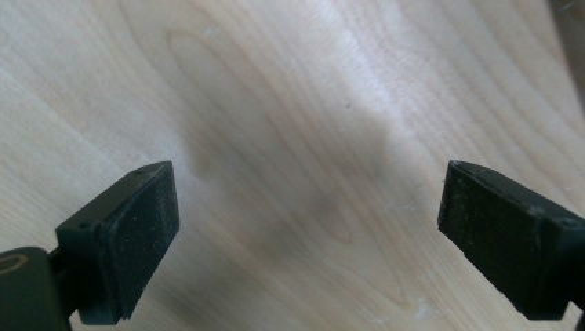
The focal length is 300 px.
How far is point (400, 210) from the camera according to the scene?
0.413ft

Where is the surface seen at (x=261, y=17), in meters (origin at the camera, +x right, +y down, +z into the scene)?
(-0.010, -0.048, 0.095)

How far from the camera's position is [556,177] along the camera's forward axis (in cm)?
12.7

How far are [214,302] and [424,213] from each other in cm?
10.0

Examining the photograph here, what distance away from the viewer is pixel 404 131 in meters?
0.114

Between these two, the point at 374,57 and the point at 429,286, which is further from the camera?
the point at 429,286

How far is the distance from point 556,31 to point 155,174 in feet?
0.465

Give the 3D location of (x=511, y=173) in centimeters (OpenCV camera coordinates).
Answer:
(9.2, 0.3, 12.4)

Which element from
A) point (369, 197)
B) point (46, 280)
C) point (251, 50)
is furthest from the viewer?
point (369, 197)

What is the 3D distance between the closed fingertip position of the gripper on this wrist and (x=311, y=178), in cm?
0.6

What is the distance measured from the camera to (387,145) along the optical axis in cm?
11.5

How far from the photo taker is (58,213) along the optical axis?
11.2cm

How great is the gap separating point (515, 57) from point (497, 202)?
0.226 feet

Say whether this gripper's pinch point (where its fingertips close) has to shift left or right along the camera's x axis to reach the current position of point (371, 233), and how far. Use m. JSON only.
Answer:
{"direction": "right", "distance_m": 0.026}

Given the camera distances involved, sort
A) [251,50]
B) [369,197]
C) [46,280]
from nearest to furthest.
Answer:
[46,280] < [251,50] < [369,197]

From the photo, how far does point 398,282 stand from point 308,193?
0.064 meters

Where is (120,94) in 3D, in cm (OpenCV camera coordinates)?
(-5.7, -2.4, 10.0)

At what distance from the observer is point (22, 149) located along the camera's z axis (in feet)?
0.338

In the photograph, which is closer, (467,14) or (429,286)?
(467,14)

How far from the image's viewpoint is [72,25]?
0.301ft

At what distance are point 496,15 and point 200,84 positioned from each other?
0.340 ft

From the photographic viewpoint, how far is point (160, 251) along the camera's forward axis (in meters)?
0.082

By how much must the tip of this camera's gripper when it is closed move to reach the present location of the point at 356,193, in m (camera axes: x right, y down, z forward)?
(0.017, 0.003, 0.009)

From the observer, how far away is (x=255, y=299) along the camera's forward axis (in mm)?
135

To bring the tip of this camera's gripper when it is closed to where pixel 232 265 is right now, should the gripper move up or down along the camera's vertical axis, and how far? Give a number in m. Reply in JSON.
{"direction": "down", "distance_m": 0.034}

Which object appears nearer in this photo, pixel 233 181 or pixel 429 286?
pixel 233 181

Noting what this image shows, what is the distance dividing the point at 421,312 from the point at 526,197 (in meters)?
0.104
